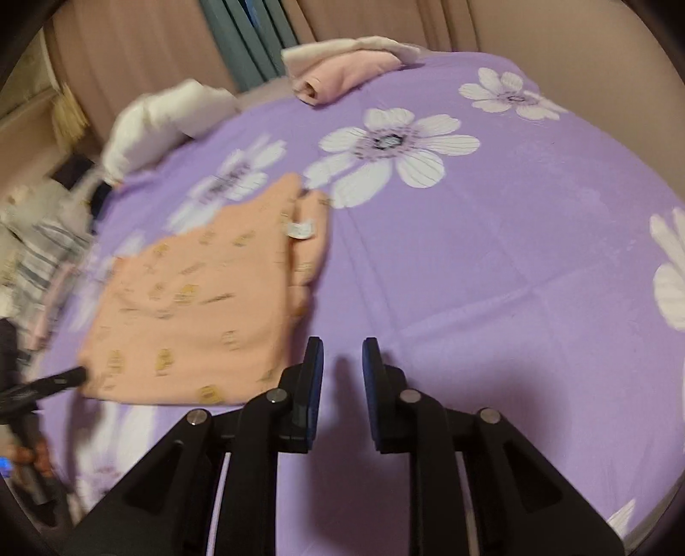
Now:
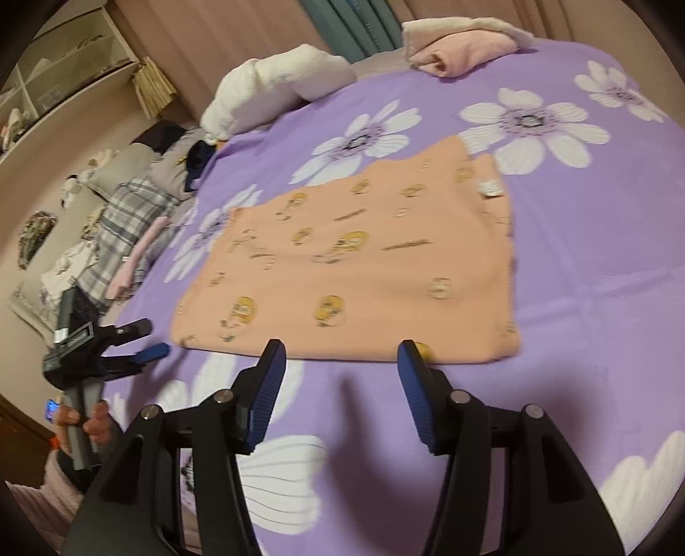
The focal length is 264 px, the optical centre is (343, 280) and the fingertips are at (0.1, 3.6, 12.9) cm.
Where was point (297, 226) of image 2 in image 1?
[155, 279]
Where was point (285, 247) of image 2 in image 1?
[144, 302]
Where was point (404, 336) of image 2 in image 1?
[204, 384]
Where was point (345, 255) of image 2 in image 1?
[179, 310]
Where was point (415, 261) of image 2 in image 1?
[218, 315]
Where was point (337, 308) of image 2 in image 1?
[168, 359]
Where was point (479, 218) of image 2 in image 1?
[277, 268]
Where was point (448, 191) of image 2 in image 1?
[268, 237]
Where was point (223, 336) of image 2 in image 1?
[104, 386]
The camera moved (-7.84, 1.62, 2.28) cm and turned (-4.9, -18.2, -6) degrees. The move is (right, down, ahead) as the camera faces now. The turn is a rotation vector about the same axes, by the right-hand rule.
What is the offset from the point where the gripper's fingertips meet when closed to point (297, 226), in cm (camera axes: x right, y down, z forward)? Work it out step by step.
In image 1: (155, 279)
Lens distortion: too large to triangulate
Depth ≈ 29.0 cm
Right of the camera ≈ -5.2 cm
Down from the camera ≈ -6.1 cm
Offset = (right, down, depth) - fingertips = (-5.2, -6.1, 29.0) - (0.1, 3.6, 12.9) = (-5.3, -9.7, 16.1) cm
Would closing now pinch that exact spot? no
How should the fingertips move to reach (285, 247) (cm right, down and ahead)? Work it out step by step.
In image 1: (144, 302)
Lens distortion: too large to triangulate
Depth ≈ 27.2 cm
Right of the camera = (x - centre x) × depth / focal length = (285 - 343) × 27.2 / 264 = -6.0 cm
Down from the camera = (y - centre y) × depth / focal length = (247 - 280) × 27.2 / 264 = -3.4 cm
Offset = (right, down, depth) - fingertips = (-6.0, -3.4, 27.2) - (0.1, 3.6, 12.9) = (-6.1, -7.0, 14.3) cm
Would closing now pinch that exact spot? no
